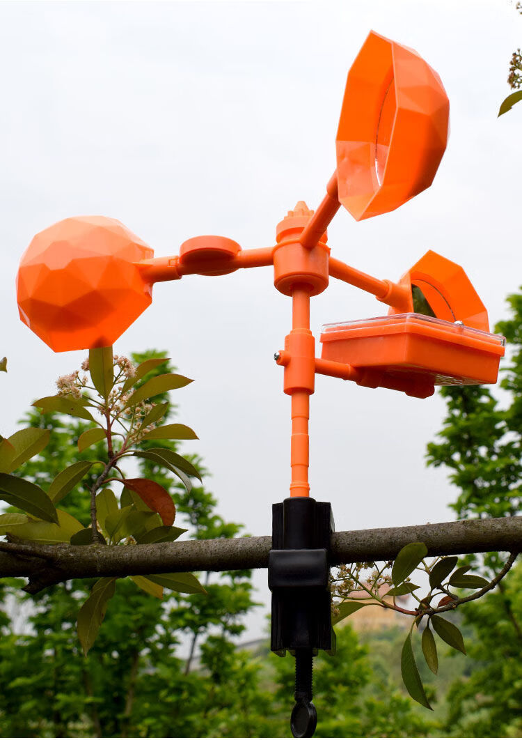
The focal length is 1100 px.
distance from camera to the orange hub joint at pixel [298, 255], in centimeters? 72.0 cm.
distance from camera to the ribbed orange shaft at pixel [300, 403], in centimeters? 69.7 cm.
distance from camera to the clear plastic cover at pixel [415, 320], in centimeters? 70.4 cm.
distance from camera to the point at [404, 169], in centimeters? 61.2 cm.
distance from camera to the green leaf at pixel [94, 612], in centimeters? 72.9 cm.
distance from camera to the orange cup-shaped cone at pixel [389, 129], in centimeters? 66.6 cm.
